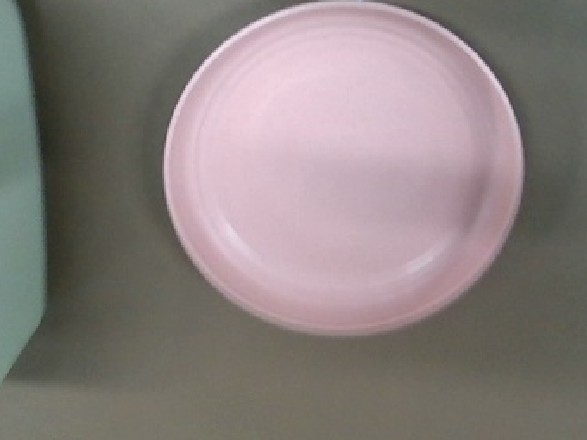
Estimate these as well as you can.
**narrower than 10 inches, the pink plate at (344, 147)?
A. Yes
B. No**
A. Yes

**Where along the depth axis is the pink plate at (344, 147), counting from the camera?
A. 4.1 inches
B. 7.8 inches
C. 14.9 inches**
C. 14.9 inches

